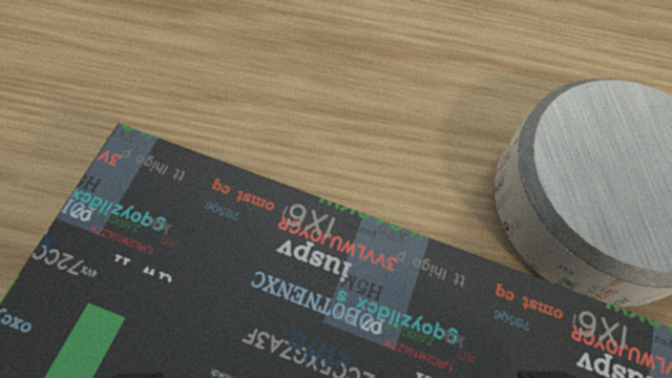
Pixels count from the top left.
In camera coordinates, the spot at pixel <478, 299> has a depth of 5.8 in.
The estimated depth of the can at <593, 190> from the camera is 7.5 in.
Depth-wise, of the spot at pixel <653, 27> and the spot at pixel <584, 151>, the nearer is the spot at pixel <584, 151>.
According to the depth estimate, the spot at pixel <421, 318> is 5.6 in from the camera.
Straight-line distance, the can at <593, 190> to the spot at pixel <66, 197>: 7.6 in.
